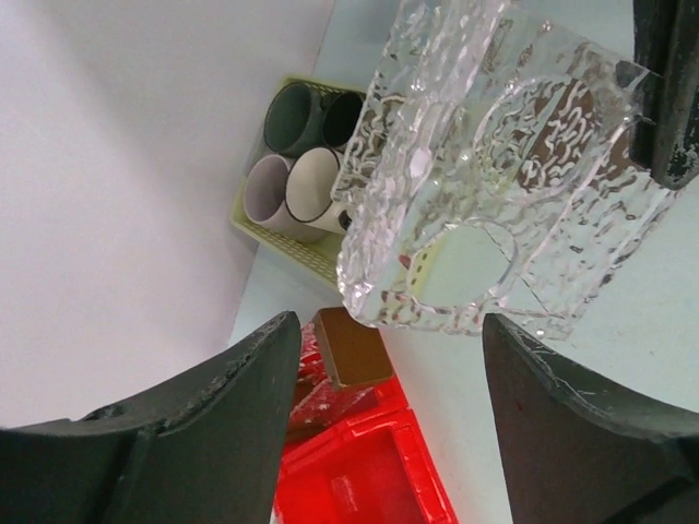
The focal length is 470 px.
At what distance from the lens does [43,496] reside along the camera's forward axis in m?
0.048

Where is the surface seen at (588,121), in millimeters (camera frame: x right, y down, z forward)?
(66, -39, 123)

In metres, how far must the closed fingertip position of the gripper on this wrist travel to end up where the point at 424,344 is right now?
0.376

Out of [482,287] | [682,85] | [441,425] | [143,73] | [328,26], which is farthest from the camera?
[328,26]

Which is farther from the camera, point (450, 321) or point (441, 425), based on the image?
point (441, 425)

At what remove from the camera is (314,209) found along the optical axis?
53.2 centimetres

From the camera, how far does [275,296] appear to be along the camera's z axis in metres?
0.690

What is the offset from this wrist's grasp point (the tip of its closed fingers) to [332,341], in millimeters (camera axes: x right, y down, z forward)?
(-27, 54, 290)

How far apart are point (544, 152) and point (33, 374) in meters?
0.654

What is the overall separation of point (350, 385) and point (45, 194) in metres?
0.405

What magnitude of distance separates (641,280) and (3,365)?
0.675m

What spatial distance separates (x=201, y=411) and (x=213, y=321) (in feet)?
2.244

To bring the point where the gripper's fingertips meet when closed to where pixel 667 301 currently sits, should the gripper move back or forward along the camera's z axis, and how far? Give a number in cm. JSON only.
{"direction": "forward", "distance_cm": 21.2}

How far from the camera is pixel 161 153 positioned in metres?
0.620

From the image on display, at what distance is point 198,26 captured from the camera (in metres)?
0.608

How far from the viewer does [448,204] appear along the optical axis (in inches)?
5.27

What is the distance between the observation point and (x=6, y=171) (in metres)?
0.524

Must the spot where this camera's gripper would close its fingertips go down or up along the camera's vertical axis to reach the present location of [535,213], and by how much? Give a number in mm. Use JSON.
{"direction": "up", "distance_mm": 34}

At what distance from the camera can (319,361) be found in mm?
519

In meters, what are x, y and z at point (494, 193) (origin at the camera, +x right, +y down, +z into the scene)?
(0.042, -0.020, 0.133)

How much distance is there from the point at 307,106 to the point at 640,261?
1.346 ft

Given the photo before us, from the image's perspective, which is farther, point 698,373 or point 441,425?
point 441,425

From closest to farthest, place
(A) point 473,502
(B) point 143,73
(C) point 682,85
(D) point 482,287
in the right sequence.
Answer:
(C) point 682,85, (D) point 482,287, (A) point 473,502, (B) point 143,73

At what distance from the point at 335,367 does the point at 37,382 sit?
404 mm

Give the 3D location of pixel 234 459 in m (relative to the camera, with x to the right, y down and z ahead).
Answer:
(-0.021, 0.036, 0.088)

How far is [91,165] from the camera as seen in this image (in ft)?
1.877

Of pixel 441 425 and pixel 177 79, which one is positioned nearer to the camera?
pixel 441 425
